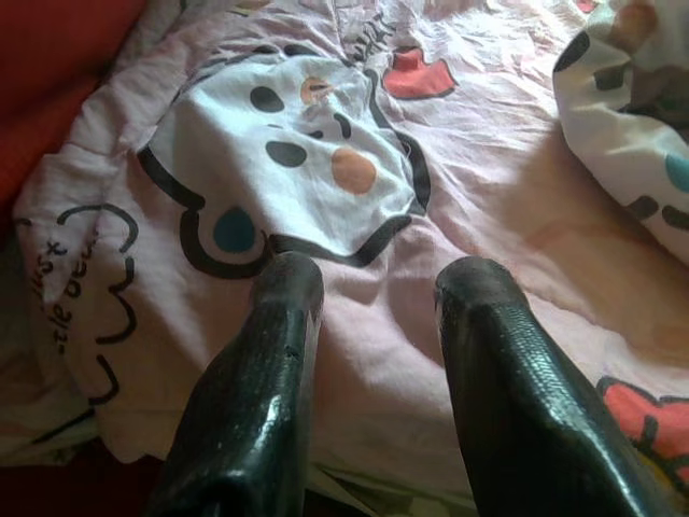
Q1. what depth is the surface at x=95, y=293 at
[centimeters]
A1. around 22.3 cm

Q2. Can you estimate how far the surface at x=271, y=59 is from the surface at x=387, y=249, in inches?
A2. around 6.6 in

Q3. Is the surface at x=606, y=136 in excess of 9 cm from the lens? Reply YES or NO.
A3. YES

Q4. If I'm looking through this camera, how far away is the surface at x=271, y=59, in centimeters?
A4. around 29.1 cm

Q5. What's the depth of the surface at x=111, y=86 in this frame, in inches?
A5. around 12.0 in

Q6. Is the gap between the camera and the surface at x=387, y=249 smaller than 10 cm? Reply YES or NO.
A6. NO

